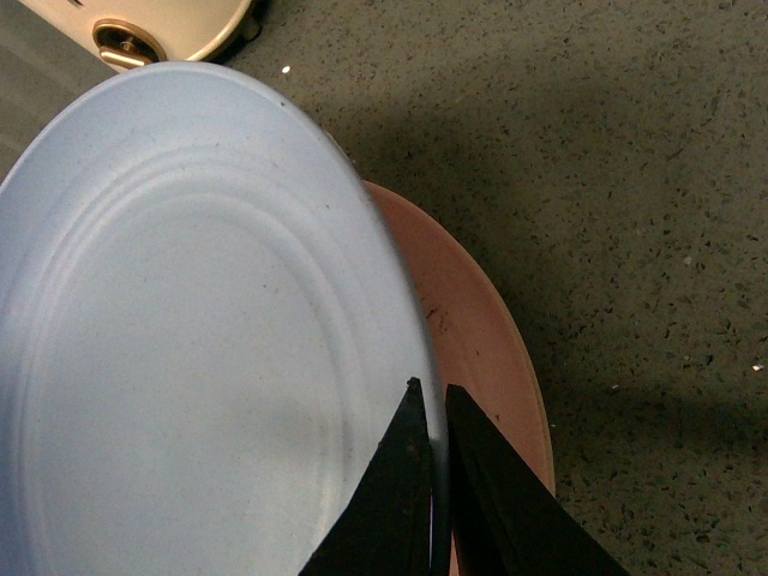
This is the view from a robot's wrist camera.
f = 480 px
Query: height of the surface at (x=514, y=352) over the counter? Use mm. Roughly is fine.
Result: 25 mm.
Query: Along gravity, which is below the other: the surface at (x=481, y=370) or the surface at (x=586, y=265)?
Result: The surface at (x=586, y=265).
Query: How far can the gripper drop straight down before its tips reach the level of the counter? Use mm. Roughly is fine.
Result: 69 mm.
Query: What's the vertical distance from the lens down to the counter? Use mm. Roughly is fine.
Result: 162 mm.
